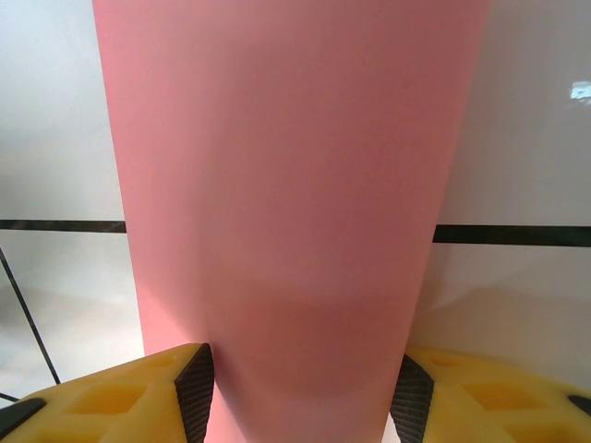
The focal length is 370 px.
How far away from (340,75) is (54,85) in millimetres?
85

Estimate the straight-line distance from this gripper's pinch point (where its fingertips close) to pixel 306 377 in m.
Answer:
0.008

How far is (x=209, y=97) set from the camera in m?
0.07

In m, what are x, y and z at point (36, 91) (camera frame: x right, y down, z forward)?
(-0.073, -0.038, 0.102)

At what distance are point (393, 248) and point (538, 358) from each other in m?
0.04

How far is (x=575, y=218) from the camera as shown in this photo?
63 millimetres

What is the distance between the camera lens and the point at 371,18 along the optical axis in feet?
0.18

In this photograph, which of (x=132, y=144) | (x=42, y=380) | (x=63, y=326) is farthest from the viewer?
(x=42, y=380)

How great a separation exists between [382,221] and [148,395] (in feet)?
0.17

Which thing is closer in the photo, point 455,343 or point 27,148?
point 455,343

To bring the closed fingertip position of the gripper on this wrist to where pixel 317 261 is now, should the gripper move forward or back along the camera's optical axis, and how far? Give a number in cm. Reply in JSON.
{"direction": "back", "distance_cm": 2.1}

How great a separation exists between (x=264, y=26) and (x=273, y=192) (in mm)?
29

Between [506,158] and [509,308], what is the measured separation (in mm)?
31

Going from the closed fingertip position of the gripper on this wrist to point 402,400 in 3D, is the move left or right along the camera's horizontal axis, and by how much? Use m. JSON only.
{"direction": "right", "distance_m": 0.024}

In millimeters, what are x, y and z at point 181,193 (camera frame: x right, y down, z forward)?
(-27, -7, 85)

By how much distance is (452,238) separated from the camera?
7.3 centimetres

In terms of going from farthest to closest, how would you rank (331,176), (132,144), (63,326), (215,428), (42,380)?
(42,380), (63,326), (215,428), (132,144), (331,176)

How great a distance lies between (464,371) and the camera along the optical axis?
0.07 m

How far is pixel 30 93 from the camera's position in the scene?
0.339ft

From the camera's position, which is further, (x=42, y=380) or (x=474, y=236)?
(x=42, y=380)

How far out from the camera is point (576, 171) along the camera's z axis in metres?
0.06

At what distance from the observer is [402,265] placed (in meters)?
0.07

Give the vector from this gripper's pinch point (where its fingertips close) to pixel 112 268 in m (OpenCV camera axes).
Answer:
(-0.062, -0.020, 0.025)

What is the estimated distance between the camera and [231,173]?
0.07 meters

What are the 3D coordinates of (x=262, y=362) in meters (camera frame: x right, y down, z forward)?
(-0.008, 0.034, 0.089)

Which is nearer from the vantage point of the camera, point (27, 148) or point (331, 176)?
point (331, 176)
